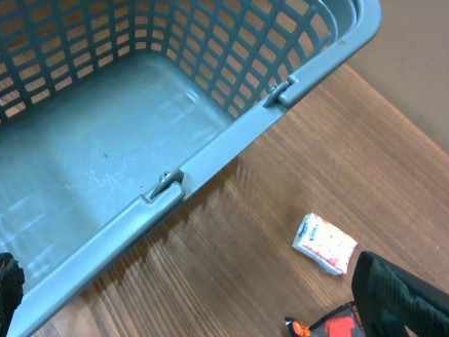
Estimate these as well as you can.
Compared with the jaws, the blue-grey plastic basket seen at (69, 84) is off to the left.
The approach-axis offset between the TCP and the blue-grey plastic basket is 39 cm.
